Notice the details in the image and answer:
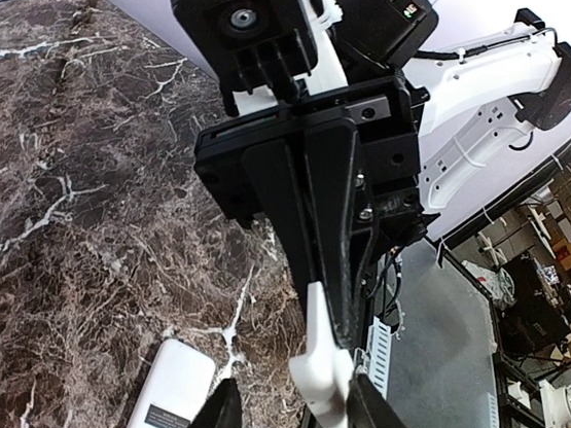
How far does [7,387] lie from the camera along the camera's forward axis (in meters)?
0.187

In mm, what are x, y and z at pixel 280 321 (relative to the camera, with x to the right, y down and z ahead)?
(-6, 125, 399)

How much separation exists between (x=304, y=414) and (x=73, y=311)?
0.255m

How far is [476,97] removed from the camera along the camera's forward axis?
268 millimetres

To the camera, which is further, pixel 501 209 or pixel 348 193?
pixel 501 209

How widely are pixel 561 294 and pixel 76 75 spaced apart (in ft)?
13.487

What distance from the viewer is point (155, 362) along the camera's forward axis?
270 mm

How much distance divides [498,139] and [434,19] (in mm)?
247

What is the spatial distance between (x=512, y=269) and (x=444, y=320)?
3189mm

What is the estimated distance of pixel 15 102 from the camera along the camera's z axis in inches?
12.62

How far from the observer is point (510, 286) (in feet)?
9.700

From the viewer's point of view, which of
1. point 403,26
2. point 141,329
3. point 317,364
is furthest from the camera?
point 141,329

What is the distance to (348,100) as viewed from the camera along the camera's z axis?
14.8 centimetres

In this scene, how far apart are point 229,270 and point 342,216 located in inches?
11.80

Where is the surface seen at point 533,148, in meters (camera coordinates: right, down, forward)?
(0.518, -0.133, 0.603)

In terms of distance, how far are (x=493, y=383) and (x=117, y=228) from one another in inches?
30.59

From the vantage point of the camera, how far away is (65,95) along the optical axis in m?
0.377

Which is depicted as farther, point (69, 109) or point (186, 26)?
point (69, 109)

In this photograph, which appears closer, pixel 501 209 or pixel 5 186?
pixel 5 186

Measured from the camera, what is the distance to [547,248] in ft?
11.664

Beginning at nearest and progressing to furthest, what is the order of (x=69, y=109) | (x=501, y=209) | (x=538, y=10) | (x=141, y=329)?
(x=141, y=329)
(x=69, y=109)
(x=538, y=10)
(x=501, y=209)

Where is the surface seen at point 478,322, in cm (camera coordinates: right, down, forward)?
(46.3, 26.3, 73.5)

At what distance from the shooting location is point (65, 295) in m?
0.262
